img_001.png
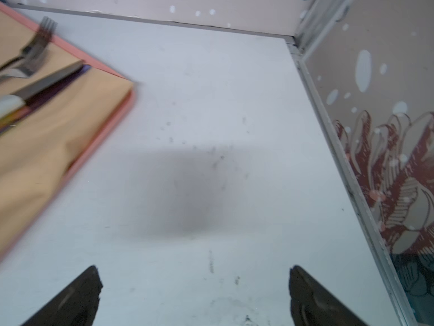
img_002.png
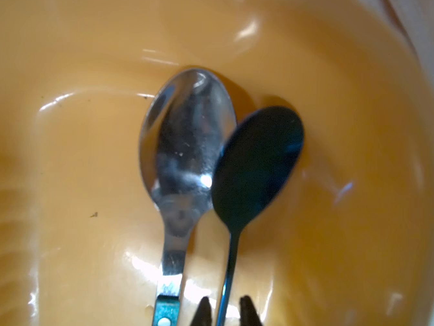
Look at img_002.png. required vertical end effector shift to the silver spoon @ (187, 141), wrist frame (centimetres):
up 6.4
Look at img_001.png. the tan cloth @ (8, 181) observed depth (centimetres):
18.1
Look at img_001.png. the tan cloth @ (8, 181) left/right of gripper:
left
